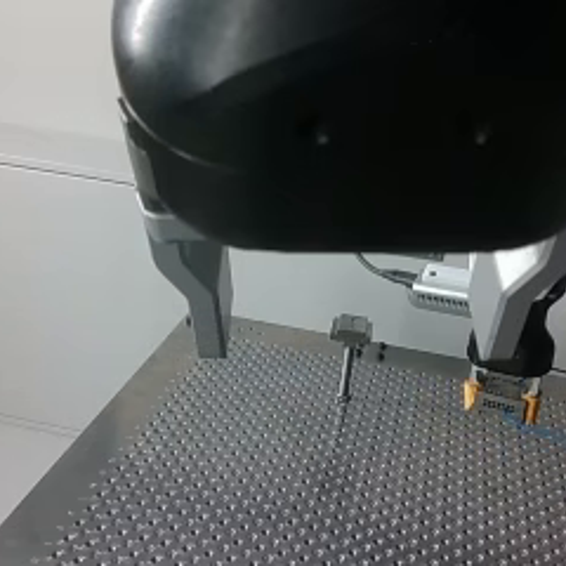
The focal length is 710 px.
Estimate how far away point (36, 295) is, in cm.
165.6
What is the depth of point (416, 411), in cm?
85.5
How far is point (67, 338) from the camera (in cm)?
169.0
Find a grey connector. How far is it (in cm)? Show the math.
Position in the image: (439, 291)
Endpoints: (438, 309), (447, 265)
Size in pixels = sqrt((447 - 438)^2 + (309 - 265)^2) = 45 px
Real size ≈ 3.6 cm
Depth = focal length * real size / size in pixels = 710 * 3.6 / 45 = 56.8 cm
